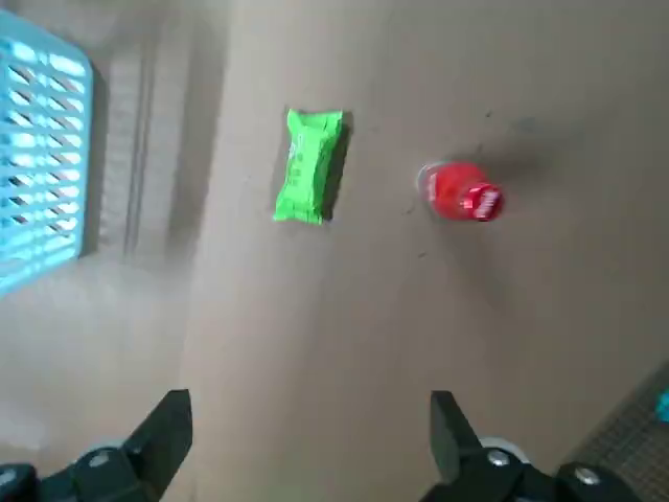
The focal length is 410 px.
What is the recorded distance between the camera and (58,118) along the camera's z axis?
0.41 metres

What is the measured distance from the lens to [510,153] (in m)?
0.45

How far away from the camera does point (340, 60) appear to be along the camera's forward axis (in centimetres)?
43.4

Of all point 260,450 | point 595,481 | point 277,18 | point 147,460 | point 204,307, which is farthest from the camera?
point 260,450

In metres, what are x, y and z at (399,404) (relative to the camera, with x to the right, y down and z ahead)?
(0.084, 0.199, 0.530)

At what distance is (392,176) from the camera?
1.510 ft

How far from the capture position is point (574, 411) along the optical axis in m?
0.52

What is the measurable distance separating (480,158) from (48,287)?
22.11 inches

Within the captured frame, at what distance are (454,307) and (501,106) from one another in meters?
0.24

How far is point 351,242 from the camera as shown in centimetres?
48.2

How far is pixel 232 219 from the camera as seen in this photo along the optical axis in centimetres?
48.5

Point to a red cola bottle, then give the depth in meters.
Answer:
(465,192), 0.297 meters

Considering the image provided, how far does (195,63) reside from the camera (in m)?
0.44

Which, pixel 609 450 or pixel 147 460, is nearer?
pixel 147 460

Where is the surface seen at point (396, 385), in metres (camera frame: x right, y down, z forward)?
(0.078, 0.172, 0.524)

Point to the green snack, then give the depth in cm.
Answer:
[310, 164], 42.8 cm

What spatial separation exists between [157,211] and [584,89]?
50.0cm

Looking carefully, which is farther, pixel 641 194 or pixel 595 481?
pixel 641 194

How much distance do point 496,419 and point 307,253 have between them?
0.33 meters
